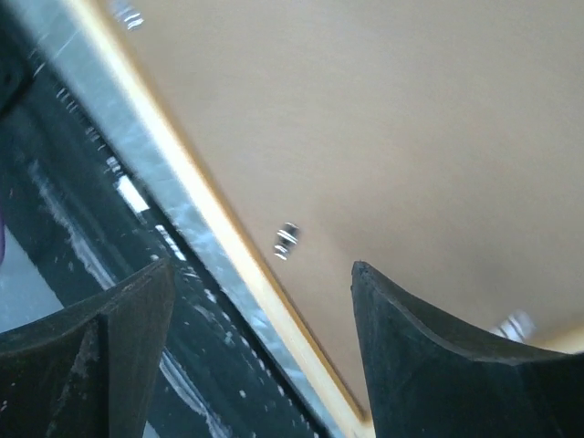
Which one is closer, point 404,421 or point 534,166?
point 404,421

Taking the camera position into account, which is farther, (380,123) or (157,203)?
(157,203)

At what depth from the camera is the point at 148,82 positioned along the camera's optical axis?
25.7 cm

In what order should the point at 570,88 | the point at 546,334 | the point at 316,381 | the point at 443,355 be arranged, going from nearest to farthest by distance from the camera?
the point at 443,355, the point at 570,88, the point at 546,334, the point at 316,381

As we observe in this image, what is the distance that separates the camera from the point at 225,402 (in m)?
0.290

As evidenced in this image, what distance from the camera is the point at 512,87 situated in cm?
20.4

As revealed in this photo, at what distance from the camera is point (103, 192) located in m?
0.289

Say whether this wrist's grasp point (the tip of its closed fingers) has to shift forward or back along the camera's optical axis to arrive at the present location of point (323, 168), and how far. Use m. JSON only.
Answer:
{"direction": "forward", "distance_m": 0.086}

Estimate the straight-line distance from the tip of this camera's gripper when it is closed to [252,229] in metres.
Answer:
0.107

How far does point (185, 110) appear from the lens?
0.253 meters

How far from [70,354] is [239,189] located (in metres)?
0.184

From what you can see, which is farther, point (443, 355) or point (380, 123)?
point (380, 123)

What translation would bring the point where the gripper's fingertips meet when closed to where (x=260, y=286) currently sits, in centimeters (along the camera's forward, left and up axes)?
(11.0, 1.0, -2.6)

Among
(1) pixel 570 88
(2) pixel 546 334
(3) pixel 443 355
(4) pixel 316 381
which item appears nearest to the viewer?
(3) pixel 443 355

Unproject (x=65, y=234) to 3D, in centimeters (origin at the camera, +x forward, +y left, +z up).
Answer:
(30.0, 17.7, -1.2)

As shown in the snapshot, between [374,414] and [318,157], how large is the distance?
15.2 cm

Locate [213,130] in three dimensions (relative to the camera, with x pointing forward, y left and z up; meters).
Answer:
(0.250, 0.051, 0.057)

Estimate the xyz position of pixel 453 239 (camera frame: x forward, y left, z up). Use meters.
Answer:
(0.223, -0.090, -0.011)

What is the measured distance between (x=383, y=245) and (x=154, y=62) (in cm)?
18.5

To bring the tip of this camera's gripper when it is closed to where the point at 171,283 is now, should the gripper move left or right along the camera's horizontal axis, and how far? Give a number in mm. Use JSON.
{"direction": "left", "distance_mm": 33}

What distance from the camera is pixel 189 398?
0.294m

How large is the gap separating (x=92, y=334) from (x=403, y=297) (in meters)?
0.075

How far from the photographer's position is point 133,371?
10.6 cm

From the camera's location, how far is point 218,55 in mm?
241

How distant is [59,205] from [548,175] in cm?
32.5

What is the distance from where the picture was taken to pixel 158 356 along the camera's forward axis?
12.9 cm

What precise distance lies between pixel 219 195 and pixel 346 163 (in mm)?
84
